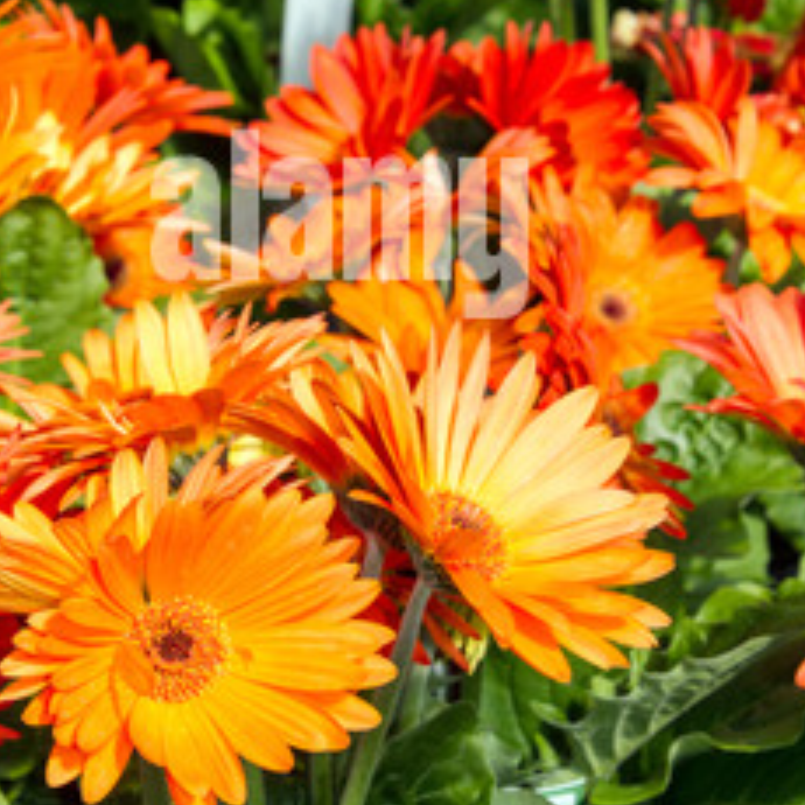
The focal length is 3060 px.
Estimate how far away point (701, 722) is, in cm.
91.4
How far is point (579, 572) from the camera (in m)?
0.743
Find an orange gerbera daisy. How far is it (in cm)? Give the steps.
Location: (204, 642)
Edges: (29, 722), (355, 565)
Apparent size = √((355 − 29)² + (722 − 565)²) = 362 px
Real size ≈ 8.5 cm
Depth = focal length × real size ÷ apparent size = 3060 × 8.5 ÷ 362 = 71.9 cm
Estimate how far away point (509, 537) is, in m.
0.754
